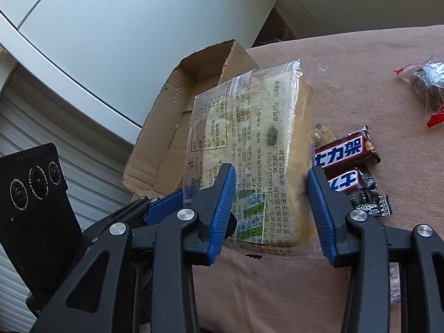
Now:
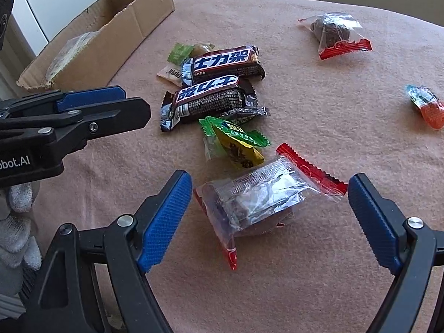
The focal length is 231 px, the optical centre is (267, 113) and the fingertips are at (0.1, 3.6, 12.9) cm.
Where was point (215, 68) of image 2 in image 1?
[333, 165]
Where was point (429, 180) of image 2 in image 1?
out of view
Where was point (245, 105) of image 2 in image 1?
[369, 201]
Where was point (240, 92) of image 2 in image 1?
[363, 191]
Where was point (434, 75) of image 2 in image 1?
out of view
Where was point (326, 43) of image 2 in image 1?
[431, 108]
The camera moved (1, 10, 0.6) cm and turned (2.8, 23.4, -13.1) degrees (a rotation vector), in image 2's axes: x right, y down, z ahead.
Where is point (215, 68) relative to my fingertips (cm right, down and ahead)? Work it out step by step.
Match in image 1: (333, 165)
Lens distortion: small
With the camera's turn undone = (333, 165) rotated by (-2.8, -23.4, 13.1) degrees = (223, 179)
Disparity in y = 179 - 68 = 111 px
Pixels from centre = 179 - 113 = 66 px
Depth = (focal length * move down - pixels from centre * move ahead) / disparity = (231 * 10 - 66 * 0.6) / 111 = (2310 - 39.6) / 111 = 2270.4 / 111 = 20.5 cm
Right of the camera ≈ -4.8 cm
Down from the camera ≈ -4.0 cm
Offset = (right, down, depth) - fingertips = (-4.8, -4.0, 20.5) - (0.1, 3.6, 12.9) = (-4.9, -7.6, 7.6) cm
Is that point where the fingertips would close? no
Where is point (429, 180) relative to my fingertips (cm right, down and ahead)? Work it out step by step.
Match in image 1: out of view, so can't triangulate
Depth ≈ 12.7 cm
Right of the camera ≈ 11.4 cm
Down from the camera ≈ 4.7 cm
Offset = (right, down, depth) - fingertips = (11.4, 4.7, 12.7) - (0.1, 3.6, 12.9) = (11.3, 1.1, -0.2) cm
Is that point where the fingertips would close? no
